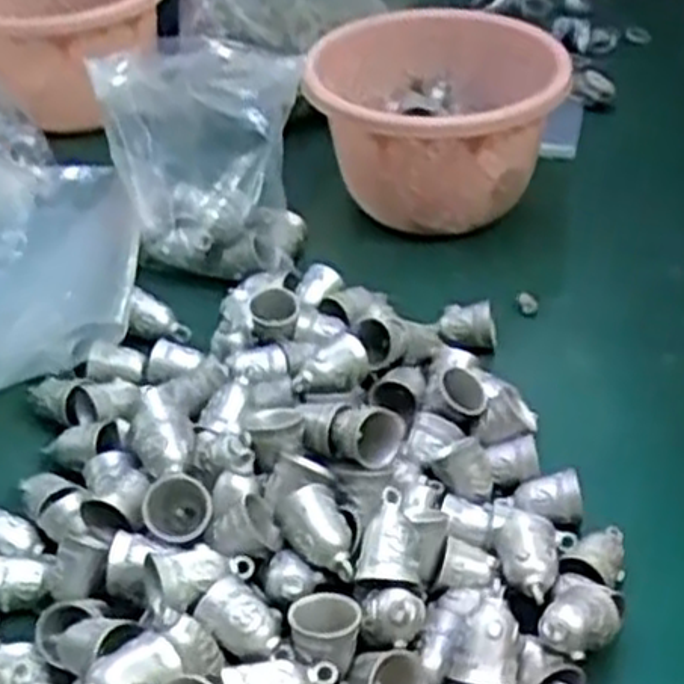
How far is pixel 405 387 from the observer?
1.585 ft

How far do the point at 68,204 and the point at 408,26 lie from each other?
0.23 metres

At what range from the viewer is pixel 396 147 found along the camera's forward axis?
1.923ft

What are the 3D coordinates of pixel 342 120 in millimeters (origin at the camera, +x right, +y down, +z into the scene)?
(1, -123, 593)

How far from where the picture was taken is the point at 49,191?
2.157ft

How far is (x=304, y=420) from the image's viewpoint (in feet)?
1.46

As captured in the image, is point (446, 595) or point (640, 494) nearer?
point (446, 595)

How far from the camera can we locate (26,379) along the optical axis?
0.52 metres

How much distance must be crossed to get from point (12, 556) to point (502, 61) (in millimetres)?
421

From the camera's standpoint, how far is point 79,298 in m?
0.60

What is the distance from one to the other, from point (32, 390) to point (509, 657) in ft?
0.92

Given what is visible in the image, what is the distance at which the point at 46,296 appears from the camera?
0.60 metres

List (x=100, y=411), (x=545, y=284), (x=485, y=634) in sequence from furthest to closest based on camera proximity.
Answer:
(x=545, y=284)
(x=100, y=411)
(x=485, y=634)

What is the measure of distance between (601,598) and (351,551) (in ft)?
0.32

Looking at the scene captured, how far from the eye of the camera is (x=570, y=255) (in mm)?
581

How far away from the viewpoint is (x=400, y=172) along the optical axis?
0.60 m

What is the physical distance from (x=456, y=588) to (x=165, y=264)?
11.55 inches

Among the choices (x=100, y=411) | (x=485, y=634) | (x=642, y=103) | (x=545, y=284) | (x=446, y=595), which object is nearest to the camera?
(x=485, y=634)

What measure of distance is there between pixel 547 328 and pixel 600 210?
106 mm

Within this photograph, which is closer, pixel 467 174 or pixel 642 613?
pixel 642 613

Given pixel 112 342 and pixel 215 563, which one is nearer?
pixel 215 563

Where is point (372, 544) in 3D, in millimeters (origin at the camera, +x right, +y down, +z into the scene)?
(11, 76, 380)

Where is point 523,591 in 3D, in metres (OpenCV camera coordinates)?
(0.070, 0.096, 0.386)
